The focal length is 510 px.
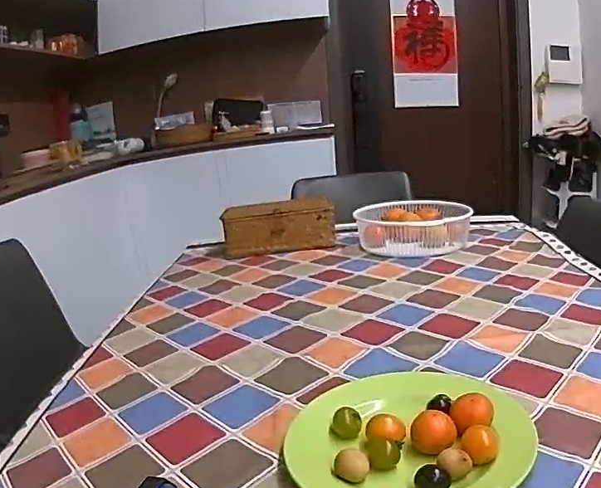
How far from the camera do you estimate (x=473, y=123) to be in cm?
249.4

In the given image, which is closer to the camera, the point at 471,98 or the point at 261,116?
the point at 261,116

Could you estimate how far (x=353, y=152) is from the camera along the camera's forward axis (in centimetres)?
250.2

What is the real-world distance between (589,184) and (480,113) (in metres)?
0.687

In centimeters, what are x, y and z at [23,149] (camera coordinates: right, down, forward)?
(-119.7, -44.6, 195.1)

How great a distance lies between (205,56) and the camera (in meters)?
2.299

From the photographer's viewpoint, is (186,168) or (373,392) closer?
(373,392)

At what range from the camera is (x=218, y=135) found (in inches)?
86.68

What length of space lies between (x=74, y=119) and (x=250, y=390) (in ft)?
7.333

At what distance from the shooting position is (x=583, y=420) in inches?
16.06

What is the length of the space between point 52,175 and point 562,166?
2.037 metres

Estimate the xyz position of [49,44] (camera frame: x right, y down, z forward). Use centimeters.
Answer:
(-114.6, -92.7, 198.0)

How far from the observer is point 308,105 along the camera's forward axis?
7.528ft

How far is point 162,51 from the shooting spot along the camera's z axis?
2.221 m

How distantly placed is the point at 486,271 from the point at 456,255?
0.418 ft

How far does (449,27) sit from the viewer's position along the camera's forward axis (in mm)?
2390
